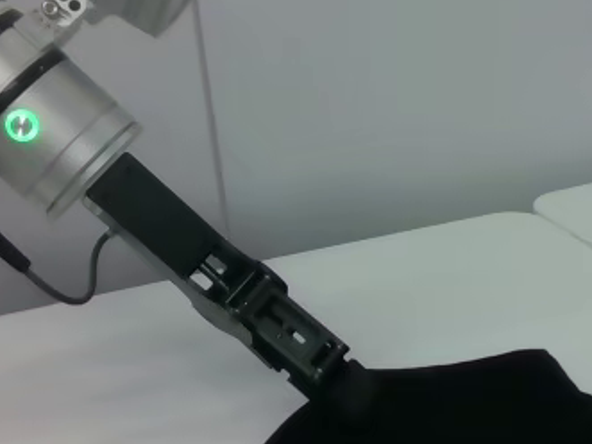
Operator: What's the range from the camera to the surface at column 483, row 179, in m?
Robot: around 0.85 meters
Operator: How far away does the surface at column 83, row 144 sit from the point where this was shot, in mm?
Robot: around 448 millimeters
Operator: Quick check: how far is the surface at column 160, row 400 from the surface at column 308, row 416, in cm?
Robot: around 9 centimeters
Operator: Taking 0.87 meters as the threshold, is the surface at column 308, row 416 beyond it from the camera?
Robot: no
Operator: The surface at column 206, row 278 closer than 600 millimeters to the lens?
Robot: yes
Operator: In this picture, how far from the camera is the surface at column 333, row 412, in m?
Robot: around 0.50 meters
